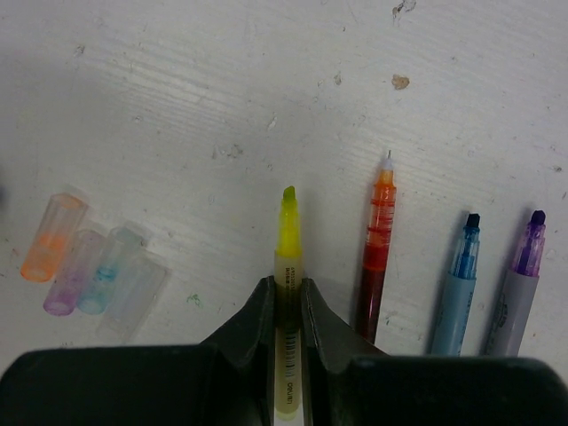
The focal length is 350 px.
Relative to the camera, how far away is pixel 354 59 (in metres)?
0.133

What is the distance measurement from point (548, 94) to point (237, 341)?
0.143 m

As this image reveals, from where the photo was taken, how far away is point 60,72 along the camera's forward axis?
14.0 centimetres

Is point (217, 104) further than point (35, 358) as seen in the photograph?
Yes

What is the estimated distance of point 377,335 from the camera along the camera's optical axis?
6.06 inches

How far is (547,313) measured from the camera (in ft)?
0.484

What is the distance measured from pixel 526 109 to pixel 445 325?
91 millimetres

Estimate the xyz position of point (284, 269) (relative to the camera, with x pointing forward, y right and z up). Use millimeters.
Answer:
(132, -3, -19)

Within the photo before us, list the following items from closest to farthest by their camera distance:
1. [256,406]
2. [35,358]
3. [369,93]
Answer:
1. [35,358]
2. [256,406]
3. [369,93]

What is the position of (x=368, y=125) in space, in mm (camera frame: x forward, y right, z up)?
(137, 30, 37)

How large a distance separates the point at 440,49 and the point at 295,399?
0.155m

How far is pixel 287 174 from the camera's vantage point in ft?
0.468

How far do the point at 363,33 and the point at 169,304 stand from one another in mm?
139

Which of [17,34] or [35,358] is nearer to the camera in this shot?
[35,358]

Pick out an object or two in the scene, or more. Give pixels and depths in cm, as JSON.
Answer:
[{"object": "yellow pen", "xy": [288, 240], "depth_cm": 13.0}, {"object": "red pen", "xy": [377, 257], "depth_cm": 13.9}, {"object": "purple pen", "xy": [519, 284], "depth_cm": 13.7}, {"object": "blue pen", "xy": [457, 284], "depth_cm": 13.8}]

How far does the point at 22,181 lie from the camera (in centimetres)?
15.0

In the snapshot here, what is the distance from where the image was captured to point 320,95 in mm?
136

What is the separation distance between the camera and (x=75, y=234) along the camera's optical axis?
153 mm
